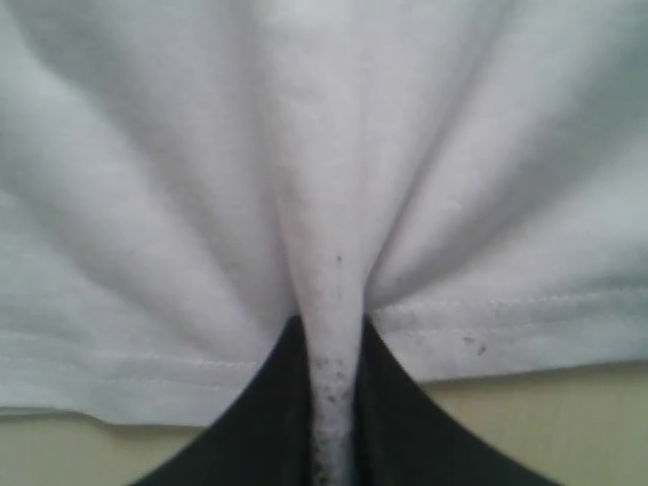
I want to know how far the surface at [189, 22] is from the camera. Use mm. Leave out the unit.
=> 101
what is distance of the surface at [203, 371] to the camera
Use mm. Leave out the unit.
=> 122
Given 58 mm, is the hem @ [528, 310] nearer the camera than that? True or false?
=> False
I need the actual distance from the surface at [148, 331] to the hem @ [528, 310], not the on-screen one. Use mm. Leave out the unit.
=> 90
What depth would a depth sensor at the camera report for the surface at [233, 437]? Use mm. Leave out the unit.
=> 70
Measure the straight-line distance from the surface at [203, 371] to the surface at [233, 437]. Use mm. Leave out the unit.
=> 56
